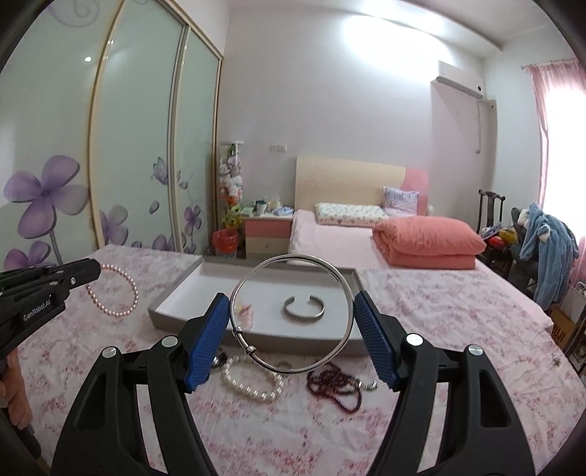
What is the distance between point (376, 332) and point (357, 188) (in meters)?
2.317

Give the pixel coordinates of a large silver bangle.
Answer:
[293,314]

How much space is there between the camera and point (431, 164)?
2164 mm

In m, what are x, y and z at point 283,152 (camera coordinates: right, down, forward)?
(-0.094, -0.887, 2.241)

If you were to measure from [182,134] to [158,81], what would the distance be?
52.6cm

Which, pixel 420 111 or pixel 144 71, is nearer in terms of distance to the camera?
pixel 144 71

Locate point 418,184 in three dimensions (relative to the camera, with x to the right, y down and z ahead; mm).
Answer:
(1387, -590, 2179)

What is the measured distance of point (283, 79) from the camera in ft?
6.520

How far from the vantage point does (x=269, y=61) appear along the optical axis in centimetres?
191.7

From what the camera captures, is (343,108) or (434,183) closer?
(343,108)

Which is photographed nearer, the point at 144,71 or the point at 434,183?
the point at 144,71

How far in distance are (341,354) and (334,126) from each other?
2.311 m

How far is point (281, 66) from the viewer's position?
1937 millimetres

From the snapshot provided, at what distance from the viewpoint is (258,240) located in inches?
85.18

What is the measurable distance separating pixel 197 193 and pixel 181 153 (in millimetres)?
459

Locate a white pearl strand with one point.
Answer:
(253, 384)

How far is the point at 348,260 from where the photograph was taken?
1.289 meters

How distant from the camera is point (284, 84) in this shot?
6.583ft

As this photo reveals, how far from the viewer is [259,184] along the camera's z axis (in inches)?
92.54
